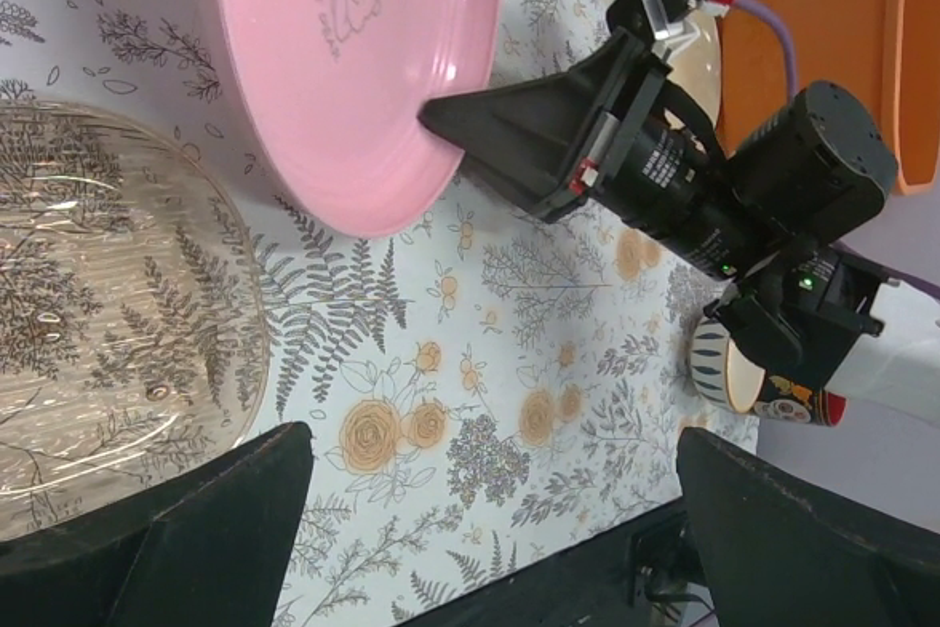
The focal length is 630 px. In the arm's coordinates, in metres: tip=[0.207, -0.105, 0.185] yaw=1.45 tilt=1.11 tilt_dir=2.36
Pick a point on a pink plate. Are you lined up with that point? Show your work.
Pink plate: pixel (336, 55)
Going straight down, the gripper lands at: (177, 381)
Gap right in the picture ≈ 0.051 m
Gap up in the picture ≈ 0.134 m
Picture right, in the arm's axes = (cos(yaw), sin(yaw)) = (cos(1.45), sin(1.45)) = (0.121, 0.993)
Picture up, in the arm's axes = (-sin(yaw), cos(yaw)) = (-0.993, 0.121)
Move = gap right * picture right + gap up * picture up = 0.051 * (0.121, 0.993) + 0.134 * (-0.993, 0.121) = (-0.127, 0.067) m
Target = tip + move = (0.207, -0.105) + (-0.127, 0.067) = (0.080, -0.038) m
Distance to move = sqrt((-0.127)^2 + 0.067^2) = 0.144 m
Lined up (within 0.02 m)? 0.144 >= 0.02, so no
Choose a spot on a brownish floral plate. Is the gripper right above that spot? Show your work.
Brownish floral plate: pixel (136, 347)
Going straight down, the gripper lands at: (177, 381)
Gap right in the picture ≈ -0.016 m
Gap up in the picture ≈ 0.014 m
Picture right, in the arm's axes = (cos(yaw), sin(yaw)) = (cos(1.45), sin(1.45)) = (0.121, 0.993)
Picture up, in the arm's axes = (-sin(yaw), cos(yaw)) = (-0.993, 0.121)
Move = gap right * picture right + gap up * picture up = -0.016 * (0.121, 0.993) + 0.014 * (-0.993, 0.121) = (-0.016, -0.014) m
Target = tip + move = (0.207, -0.105) + (-0.016, -0.014) = (0.191, -0.119) m
Distance to move = sqrt((-0.016)^2 + (-0.014)^2) = 0.021 m
Lined up (within 0.02 m)? 0.021 >= 0.02, so no
